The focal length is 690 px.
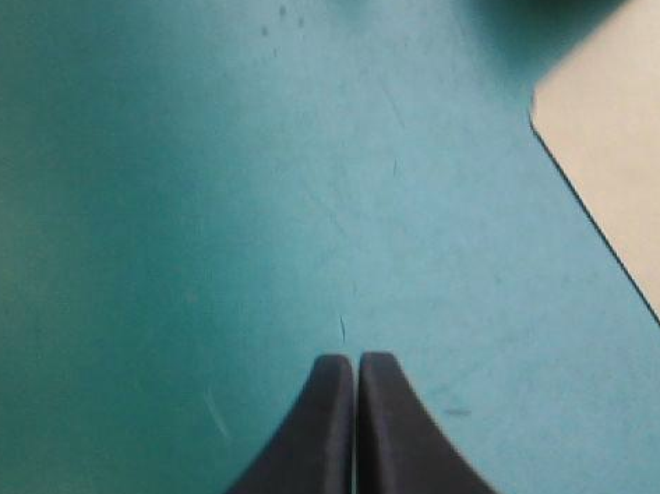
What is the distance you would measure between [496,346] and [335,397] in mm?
175

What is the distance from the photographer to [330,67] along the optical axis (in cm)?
31.1

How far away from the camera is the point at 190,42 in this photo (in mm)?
318

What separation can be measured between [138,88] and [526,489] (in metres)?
0.229

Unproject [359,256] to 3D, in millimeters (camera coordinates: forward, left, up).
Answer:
(278, -12, -4)

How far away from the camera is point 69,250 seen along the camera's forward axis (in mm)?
282

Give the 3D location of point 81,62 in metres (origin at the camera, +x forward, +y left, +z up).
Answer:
(0.316, 0.112, 0.084)

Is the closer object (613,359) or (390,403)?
(390,403)

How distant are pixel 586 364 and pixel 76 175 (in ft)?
0.720

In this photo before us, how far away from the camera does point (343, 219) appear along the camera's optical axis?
28.4cm

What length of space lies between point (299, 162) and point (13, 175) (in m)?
0.120

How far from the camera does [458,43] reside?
1.028 ft

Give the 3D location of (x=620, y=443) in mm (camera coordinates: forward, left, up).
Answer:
(249, -104, -70)

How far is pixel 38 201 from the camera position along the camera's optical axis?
291 millimetres

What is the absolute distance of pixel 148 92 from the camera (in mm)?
309

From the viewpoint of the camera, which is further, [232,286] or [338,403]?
[232,286]

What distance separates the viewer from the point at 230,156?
296mm

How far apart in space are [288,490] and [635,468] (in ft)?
0.686

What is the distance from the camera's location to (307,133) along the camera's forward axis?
29.9 centimetres

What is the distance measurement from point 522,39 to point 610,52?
0.039m
